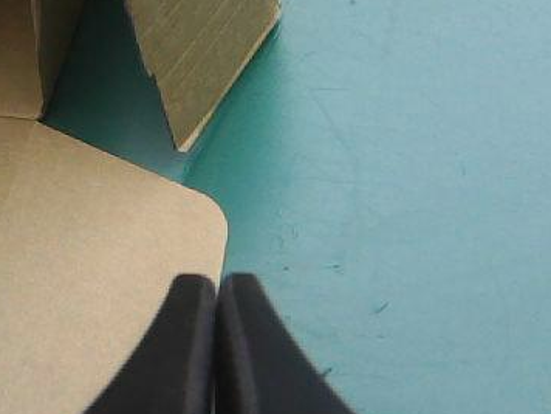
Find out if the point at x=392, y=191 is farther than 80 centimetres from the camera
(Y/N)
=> N.
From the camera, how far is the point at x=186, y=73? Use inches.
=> Roughly 12.2 inches.
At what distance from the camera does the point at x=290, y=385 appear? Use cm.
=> Roughly 8.9 centimetres.
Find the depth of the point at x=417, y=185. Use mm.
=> Roughly 333 millimetres.
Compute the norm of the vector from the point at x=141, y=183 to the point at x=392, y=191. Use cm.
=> Roughly 10.7 centimetres.
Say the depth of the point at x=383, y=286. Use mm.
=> Roughly 313 millimetres.
